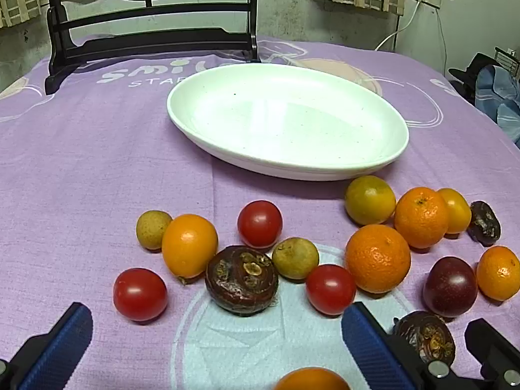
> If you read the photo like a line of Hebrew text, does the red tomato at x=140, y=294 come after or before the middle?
After
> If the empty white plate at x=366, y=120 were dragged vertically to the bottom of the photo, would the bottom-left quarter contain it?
No
